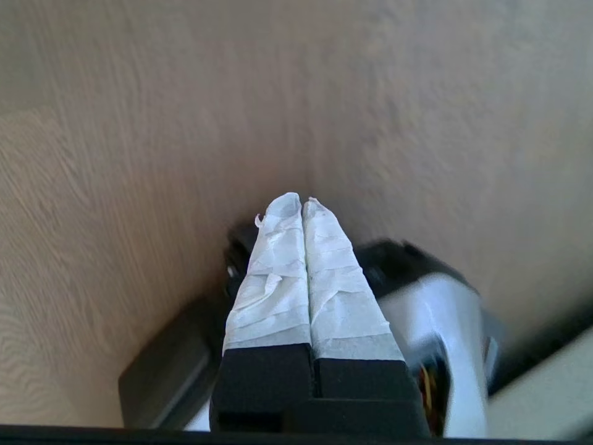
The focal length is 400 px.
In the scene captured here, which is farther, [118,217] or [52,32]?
[118,217]

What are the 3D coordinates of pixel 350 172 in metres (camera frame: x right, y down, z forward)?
(0.083, -0.079, 0.647)

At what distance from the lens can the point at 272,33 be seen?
1.600 feet

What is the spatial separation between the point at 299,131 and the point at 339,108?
7.1cm

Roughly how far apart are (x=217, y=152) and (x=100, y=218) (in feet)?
0.55

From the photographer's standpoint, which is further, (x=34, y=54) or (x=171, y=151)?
(x=171, y=151)

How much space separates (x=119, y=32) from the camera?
1.306 feet

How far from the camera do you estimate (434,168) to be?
2.469 feet

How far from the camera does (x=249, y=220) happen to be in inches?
22.70

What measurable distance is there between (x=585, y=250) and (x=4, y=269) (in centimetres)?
132.4

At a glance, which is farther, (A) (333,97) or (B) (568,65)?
(B) (568,65)

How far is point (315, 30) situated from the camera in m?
0.52

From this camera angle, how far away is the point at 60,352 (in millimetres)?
501

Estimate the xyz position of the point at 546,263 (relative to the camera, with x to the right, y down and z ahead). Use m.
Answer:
(0.682, 0.113, 1.158)

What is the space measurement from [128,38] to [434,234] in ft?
2.17

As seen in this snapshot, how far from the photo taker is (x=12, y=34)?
35.0 centimetres

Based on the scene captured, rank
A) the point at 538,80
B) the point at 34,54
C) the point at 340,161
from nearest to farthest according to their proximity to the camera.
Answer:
the point at 34,54, the point at 340,161, the point at 538,80

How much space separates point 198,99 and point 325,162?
0.726 ft

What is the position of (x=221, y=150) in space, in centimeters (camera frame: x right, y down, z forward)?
(-9.8, -9.3, 51.3)

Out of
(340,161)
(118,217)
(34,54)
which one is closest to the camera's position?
(34,54)

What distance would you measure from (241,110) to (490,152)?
1.792ft

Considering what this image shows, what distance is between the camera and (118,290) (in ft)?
1.68

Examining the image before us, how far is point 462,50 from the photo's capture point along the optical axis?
0.67 meters
